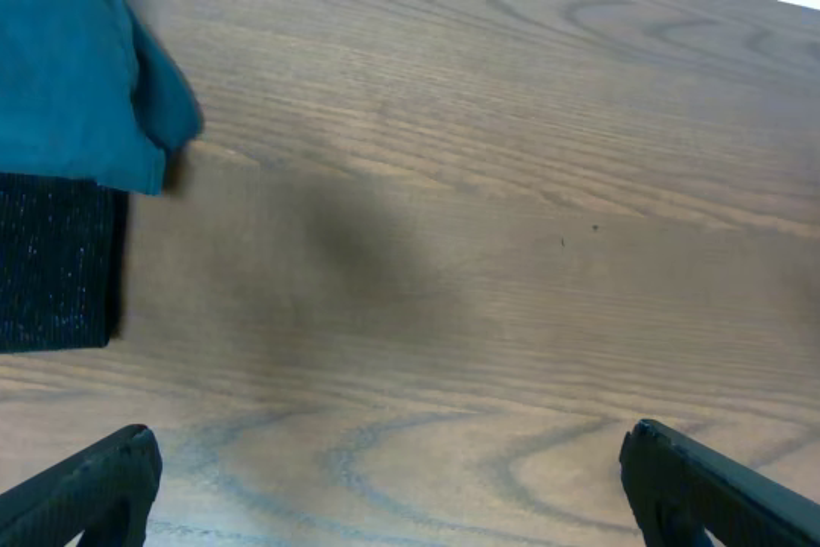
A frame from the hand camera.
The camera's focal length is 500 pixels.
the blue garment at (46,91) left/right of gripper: Left
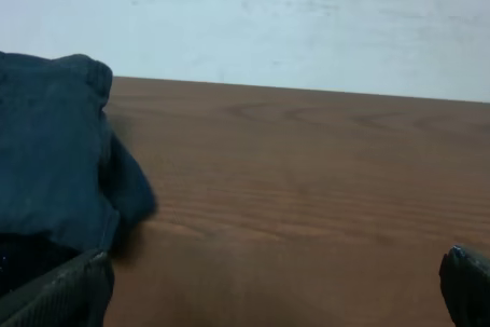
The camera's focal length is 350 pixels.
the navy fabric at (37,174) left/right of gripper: Left
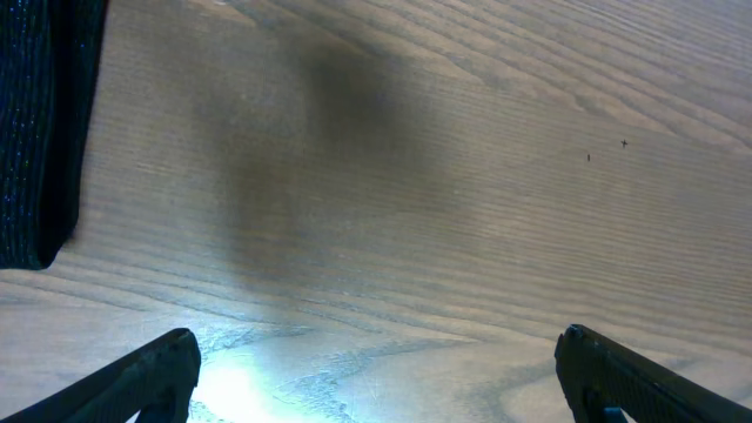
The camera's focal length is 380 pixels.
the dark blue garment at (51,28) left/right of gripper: Left
